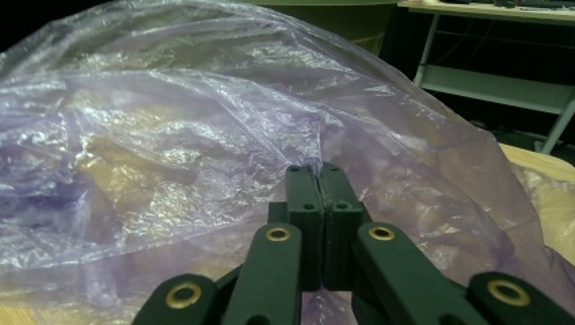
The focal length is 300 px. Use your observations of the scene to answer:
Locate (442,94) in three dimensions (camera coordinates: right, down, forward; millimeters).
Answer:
(1039, -457, 1956)

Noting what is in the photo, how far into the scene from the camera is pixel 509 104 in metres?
1.64

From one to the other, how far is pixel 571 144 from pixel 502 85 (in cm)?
53.0

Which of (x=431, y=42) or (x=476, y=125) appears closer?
(x=431, y=42)

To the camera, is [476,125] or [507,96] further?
[476,125]

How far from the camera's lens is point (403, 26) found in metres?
1.87

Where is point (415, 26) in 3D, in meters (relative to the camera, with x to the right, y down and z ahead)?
(0.808, -0.855, 1.838)

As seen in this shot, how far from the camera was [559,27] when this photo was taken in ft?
4.84

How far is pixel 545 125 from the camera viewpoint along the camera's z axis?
1737 millimetres

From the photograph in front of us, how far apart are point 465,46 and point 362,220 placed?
2.08m

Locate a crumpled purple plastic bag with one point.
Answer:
(204, 136)

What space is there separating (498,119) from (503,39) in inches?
19.71

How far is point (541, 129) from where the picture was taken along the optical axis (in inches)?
69.22

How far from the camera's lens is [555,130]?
152.9 cm

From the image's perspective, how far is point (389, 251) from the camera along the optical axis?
0.210ft

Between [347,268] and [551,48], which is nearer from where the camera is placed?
[347,268]

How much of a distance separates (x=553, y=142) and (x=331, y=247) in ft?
6.66

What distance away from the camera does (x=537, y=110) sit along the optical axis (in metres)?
1.57
